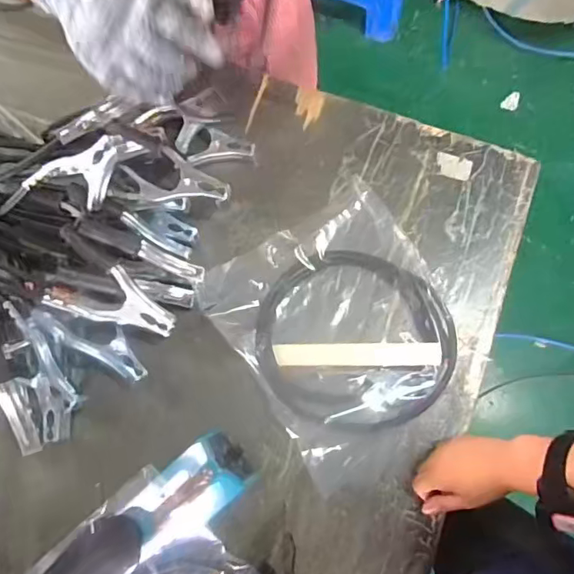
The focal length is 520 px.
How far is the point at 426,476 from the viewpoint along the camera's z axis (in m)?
0.540

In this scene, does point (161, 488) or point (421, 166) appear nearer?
point (161, 488)

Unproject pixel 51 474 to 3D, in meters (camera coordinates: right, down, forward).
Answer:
(-0.260, 0.211, 0.591)

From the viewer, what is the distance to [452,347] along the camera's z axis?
582 mm

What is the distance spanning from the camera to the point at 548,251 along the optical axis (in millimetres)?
1453

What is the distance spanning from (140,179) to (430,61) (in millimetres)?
1246

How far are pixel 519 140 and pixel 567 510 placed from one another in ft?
4.257

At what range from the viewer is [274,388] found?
59.4cm

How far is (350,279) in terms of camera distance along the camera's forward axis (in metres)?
0.635

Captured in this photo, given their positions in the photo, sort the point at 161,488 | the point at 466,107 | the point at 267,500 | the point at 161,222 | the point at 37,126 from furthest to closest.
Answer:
the point at 466,107
the point at 37,126
the point at 161,222
the point at 267,500
the point at 161,488

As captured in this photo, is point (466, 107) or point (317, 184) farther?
point (466, 107)

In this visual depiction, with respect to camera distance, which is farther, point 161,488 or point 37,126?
point 37,126

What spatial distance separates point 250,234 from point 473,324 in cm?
29.3

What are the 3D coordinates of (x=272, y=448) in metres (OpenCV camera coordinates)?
(-0.015, 0.189, 0.590)

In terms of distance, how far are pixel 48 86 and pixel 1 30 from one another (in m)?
0.102

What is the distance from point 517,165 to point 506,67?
1.092 meters

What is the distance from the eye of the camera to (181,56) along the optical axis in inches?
16.16

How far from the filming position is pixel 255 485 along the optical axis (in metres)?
0.581

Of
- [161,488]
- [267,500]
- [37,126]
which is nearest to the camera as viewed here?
[161,488]

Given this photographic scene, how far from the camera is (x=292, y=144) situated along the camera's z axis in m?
0.685

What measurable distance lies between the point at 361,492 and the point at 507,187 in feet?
1.390

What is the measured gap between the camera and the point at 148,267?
629 millimetres

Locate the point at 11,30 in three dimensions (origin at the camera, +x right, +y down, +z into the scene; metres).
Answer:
(-0.358, -0.335, 0.754)
